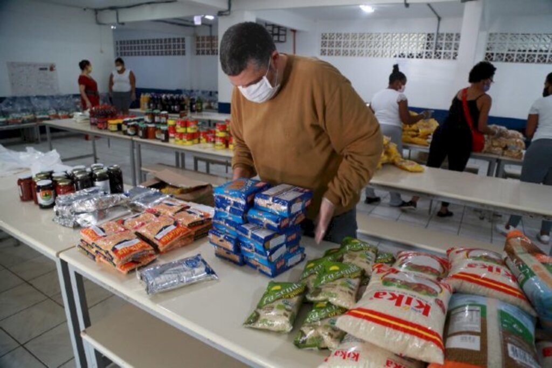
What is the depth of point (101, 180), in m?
1.912
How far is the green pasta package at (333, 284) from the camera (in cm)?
103.8
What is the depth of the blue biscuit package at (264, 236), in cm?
123.7
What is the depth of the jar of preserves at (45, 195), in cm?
181.9
